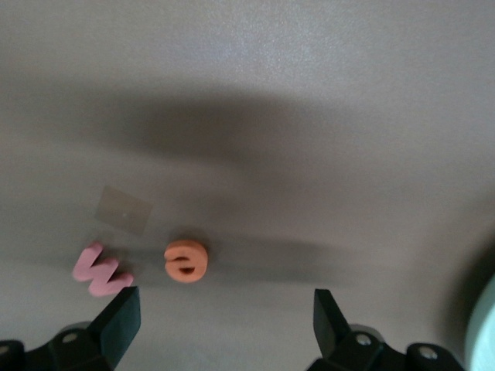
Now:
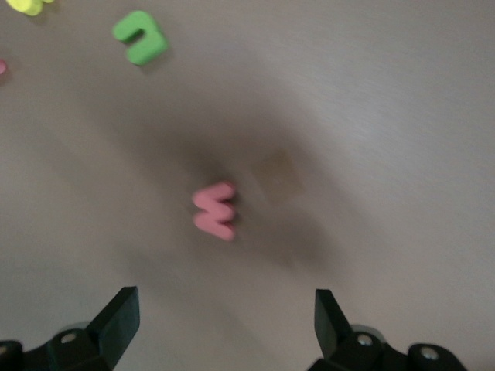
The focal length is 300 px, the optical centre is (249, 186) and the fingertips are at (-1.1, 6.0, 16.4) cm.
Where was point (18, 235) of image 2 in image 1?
out of view
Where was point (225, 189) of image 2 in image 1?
[88, 253]
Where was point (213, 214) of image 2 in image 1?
[98, 279]
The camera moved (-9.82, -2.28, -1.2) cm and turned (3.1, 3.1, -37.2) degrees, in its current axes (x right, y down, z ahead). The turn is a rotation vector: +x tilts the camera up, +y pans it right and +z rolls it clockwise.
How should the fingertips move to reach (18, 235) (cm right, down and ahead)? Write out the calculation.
Same point in image 1: out of view, so can't triangulate
Depth by eye ≈ 21.8 cm
Right of the camera ≈ -17.0 cm
Down from the camera ≈ 3.6 cm
Offset = (right, down, depth) - fingertips = (-17.0, 3.6, 21.8) - (-1.1, 6.0, 16.4) = (-15.9, -2.4, 5.4) cm
Between the fingers? no
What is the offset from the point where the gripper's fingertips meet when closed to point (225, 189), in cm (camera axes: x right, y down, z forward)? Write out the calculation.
Same point in image 1: (88, 253)
Lens distortion: small
With the camera's turn undone = (88, 253) rotated by (-3.1, -3.1, 37.2) degrees = (53, 151)
Shift in x = 53 - 225 = -172 px
Pixels from centre = 53 - 249 = -196 px
Depth = (focal length × move right - pixels from centre × move ahead) / shift = (300 × (-9.82) - (-196) × (-1.2)) / (-172) = (-2946 - 235.2) / (-172) = -3181.2 / (-172) = 18.5 cm
Right of the camera = (x - centre x) × depth / focal length = (225 - 249) × 18.5 / 300 = -1.5 cm
Down from the camera = (y - centre y) × depth / focal length = (189 - 186) × 18.5 / 300 = 0.2 cm
Offset = (right, down, depth) - fingertips = (-1.5, 0.2, 18.5) - (-1.1, 6.0, 16.4) = (-0.4, -5.8, 2.1) cm
Between the fingers? no
